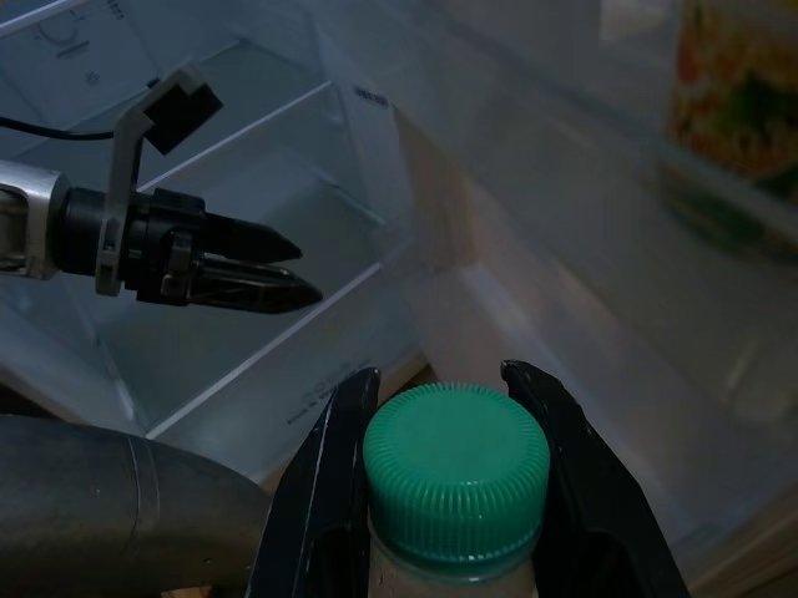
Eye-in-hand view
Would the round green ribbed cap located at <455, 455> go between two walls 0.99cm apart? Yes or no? no
